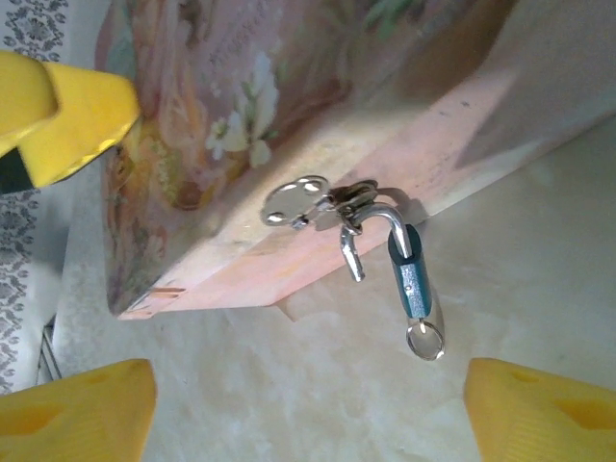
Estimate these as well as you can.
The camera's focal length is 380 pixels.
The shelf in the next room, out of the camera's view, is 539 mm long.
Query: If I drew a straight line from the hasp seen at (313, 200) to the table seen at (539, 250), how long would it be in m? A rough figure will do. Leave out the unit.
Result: 0.08
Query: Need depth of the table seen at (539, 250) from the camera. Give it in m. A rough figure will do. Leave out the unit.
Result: 0.12
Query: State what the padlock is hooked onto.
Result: The metal hasp on the box.
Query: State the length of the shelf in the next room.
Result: The shelf in the next room is 539 mm long.
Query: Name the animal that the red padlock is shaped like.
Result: The padlock is blue-green and isn't animal-shaped.
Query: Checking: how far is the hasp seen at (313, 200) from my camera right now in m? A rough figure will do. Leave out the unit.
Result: 0.10
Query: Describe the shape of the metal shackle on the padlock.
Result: The shackle is a curved hook, like a letter U or J.
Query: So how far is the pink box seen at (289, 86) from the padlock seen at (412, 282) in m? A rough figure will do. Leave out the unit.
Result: 0.07
